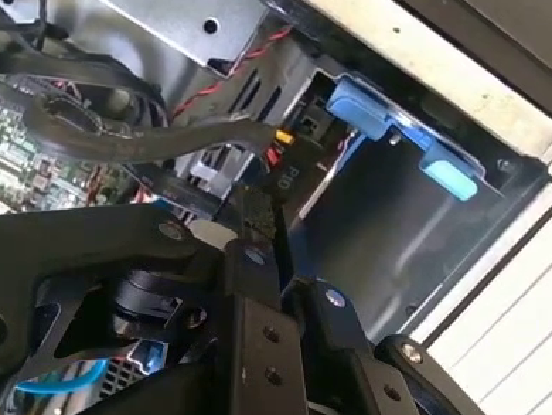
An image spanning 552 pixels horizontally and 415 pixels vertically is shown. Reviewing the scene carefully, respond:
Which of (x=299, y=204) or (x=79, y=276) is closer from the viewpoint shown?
(x=79, y=276)

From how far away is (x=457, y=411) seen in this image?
4.08 inches

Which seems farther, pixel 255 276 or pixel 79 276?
pixel 255 276

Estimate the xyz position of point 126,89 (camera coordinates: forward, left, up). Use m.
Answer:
(0.277, 0.074, 0.058)

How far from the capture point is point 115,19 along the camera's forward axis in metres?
0.275

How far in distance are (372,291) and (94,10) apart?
188 mm

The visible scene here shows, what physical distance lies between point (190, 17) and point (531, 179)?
0.119 m

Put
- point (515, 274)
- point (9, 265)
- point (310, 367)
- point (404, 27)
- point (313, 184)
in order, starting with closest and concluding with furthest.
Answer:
point (9, 265)
point (310, 367)
point (404, 27)
point (313, 184)
point (515, 274)

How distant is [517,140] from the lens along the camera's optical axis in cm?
14.4

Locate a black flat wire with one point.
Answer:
(142, 139)

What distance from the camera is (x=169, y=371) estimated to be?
8.4 cm

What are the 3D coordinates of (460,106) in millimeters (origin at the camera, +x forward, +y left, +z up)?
(139, -44, 24)

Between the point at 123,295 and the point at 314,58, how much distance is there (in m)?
0.086

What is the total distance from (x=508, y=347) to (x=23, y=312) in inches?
14.94

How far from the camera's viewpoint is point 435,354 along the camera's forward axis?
384 millimetres

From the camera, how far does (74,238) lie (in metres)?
0.092

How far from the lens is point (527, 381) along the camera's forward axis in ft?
1.317

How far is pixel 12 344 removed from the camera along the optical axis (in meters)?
0.067
